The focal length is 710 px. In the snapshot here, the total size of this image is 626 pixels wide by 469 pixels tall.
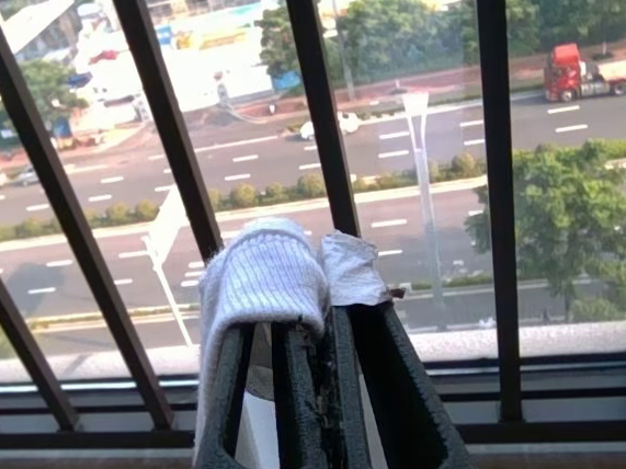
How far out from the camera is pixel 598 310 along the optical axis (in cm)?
73.8

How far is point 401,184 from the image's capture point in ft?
2.196

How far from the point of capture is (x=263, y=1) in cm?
57.9

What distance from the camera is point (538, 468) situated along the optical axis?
2.379 feet

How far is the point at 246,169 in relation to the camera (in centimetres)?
68.0

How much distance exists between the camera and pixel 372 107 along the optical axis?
0.623 meters

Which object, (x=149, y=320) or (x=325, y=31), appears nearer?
(x=325, y=31)

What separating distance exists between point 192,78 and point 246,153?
0.088 m

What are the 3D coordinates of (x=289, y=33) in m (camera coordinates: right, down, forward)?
(-0.020, -0.163, 0.590)

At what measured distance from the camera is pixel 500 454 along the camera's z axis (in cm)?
74.4

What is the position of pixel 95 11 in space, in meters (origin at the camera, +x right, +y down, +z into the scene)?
(-0.186, -0.191, 0.606)

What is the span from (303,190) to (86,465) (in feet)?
1.547

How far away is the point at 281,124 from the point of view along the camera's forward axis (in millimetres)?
648

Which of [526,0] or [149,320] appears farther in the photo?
[149,320]

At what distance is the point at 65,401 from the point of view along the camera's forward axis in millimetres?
870

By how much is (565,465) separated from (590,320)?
14.8cm

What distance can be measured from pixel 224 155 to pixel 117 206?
143mm

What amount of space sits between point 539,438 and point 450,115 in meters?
0.341

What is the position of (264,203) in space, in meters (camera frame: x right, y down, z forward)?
(-0.048, -0.030, 0.696)

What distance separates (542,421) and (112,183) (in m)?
0.494
